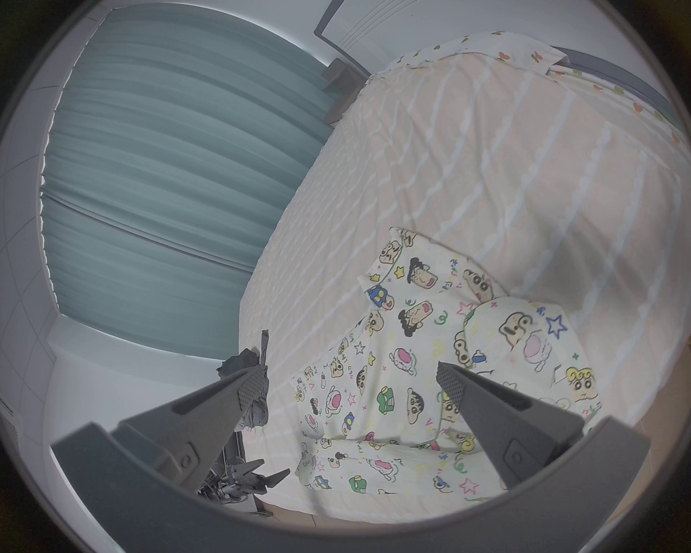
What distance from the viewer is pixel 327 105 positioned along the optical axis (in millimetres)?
1104

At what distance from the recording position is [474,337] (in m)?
0.196

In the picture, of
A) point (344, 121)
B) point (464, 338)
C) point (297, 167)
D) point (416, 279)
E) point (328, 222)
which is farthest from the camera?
point (297, 167)

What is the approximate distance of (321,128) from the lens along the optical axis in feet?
3.909

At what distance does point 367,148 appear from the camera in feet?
1.709

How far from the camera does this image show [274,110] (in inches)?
38.45

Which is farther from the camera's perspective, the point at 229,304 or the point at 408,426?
the point at 229,304

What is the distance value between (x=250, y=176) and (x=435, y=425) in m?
1.595

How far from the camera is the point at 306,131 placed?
115.0cm

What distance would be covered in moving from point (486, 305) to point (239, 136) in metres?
1.561

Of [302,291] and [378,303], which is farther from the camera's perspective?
[302,291]

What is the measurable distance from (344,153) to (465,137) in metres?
0.550

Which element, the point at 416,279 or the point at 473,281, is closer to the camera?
the point at 473,281

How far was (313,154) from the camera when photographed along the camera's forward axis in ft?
4.150

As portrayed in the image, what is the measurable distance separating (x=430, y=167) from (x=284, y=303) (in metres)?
0.677

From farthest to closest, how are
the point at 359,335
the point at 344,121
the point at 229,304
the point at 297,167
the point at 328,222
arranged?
the point at 229,304 > the point at 297,167 > the point at 344,121 > the point at 328,222 > the point at 359,335

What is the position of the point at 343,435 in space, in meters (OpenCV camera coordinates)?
(-0.002, 0.327, 0.313)

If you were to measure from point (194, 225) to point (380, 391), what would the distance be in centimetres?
167.7

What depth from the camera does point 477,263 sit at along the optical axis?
23.1cm

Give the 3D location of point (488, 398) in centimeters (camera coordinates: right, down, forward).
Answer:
(4.9, 4.2, 4.7)

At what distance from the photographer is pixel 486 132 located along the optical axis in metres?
0.209

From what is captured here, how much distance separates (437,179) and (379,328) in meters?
0.299

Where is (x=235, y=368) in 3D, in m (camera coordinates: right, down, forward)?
(-0.492, 0.414, 0.709)
